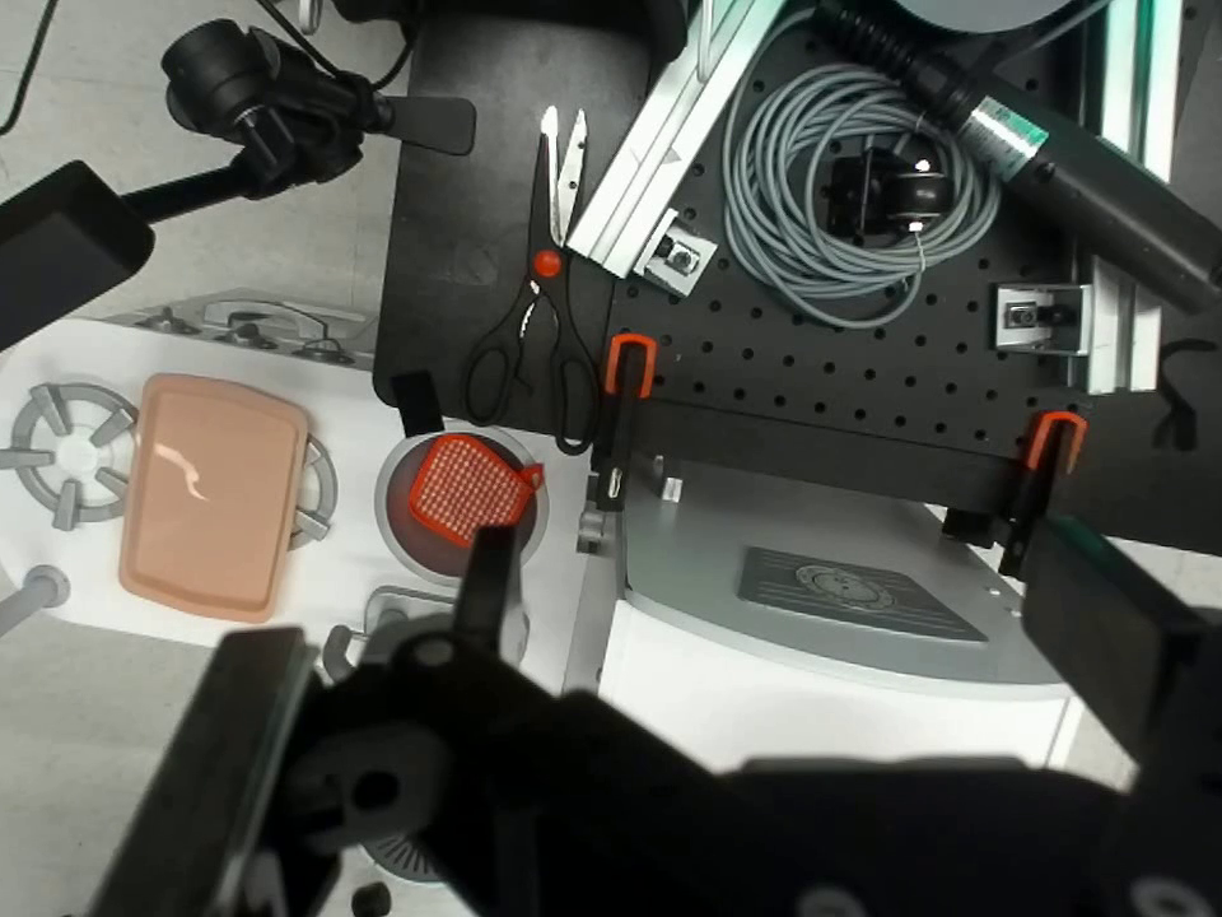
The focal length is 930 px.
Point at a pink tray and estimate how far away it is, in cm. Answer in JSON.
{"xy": [211, 497], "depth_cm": 86.8}
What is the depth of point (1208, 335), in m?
0.57
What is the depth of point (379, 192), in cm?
125.8
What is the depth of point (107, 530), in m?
0.90
